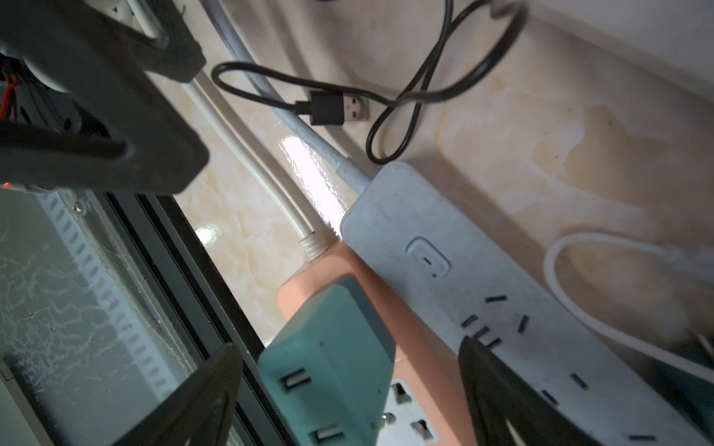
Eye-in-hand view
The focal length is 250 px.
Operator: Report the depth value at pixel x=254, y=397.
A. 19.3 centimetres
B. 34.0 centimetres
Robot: A
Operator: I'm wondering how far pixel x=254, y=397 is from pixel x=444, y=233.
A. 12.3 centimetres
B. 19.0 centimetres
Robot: B
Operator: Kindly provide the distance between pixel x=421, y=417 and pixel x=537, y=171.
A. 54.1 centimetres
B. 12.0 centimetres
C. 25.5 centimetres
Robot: B
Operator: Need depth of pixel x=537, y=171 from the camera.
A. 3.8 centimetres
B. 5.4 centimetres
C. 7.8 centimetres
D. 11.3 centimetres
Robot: D
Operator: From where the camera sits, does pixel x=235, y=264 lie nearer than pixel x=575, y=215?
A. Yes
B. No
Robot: B
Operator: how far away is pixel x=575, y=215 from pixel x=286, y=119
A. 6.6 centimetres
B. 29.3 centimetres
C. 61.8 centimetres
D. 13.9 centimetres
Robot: D
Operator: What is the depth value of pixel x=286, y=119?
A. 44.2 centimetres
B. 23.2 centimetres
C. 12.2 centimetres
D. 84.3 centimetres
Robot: C
